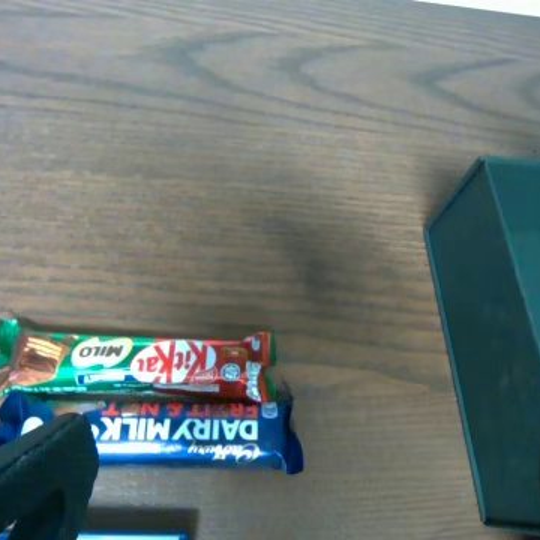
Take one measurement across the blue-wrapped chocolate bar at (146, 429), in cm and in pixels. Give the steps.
True span ≈ 2.8 cm
Edge pixels: (146, 464), (147, 403)
Span in the image = √((147 − 146)² + (464 − 403)²) = 61 px
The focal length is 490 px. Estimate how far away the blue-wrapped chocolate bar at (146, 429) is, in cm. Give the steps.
Depth = focal length × true span / span in the image = 490 × 2.8 / 61 = 22.5 cm
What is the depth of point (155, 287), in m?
0.28
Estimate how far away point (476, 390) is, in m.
0.27
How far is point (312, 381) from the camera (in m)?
0.27
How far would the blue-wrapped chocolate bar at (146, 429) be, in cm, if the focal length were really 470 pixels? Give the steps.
Depth = focal length × true span / span in the image = 470 × 2.8 / 61 = 21.6 cm
